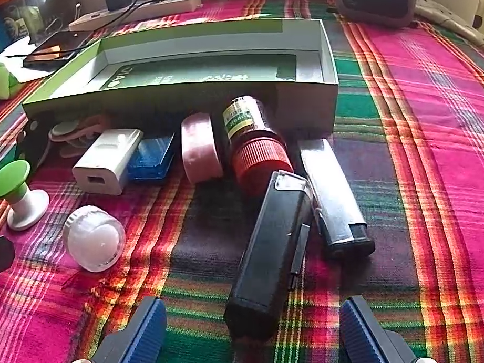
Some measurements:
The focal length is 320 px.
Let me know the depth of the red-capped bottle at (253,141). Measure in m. approximately 0.154m
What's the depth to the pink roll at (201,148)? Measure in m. approximately 0.164m
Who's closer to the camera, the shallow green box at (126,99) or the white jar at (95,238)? the white jar
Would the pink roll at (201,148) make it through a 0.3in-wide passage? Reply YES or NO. NO
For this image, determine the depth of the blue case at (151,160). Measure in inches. approximately 6.8in
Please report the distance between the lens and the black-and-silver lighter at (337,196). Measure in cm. approximately 15.2cm
